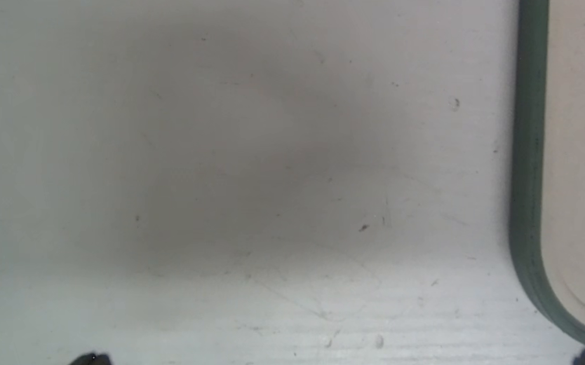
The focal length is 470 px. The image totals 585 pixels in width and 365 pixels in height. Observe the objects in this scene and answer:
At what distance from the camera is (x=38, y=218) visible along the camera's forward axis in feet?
0.491

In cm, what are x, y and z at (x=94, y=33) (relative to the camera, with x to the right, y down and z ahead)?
(-5.8, -4.2, 14.2)

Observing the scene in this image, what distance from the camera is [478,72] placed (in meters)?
0.147

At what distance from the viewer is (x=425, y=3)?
5.63 inches

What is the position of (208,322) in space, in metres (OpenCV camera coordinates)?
(-0.024, 0.039, 0.156)

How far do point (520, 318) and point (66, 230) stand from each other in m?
0.146

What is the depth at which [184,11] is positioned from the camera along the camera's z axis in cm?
14.2

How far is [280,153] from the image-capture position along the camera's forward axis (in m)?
0.149

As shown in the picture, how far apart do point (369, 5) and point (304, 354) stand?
0.348 feet

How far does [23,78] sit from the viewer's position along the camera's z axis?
0.143 meters

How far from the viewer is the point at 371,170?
5.95 inches

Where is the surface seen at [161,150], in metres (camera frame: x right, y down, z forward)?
(-0.038, -0.010, 0.148)

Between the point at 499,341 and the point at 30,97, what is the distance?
164 millimetres

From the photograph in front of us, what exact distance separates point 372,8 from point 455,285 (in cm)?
9.0

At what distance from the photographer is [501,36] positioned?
0.145 meters

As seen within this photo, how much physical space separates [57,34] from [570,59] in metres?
0.162

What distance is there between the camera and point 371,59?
146 millimetres

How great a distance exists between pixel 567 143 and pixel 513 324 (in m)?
0.060
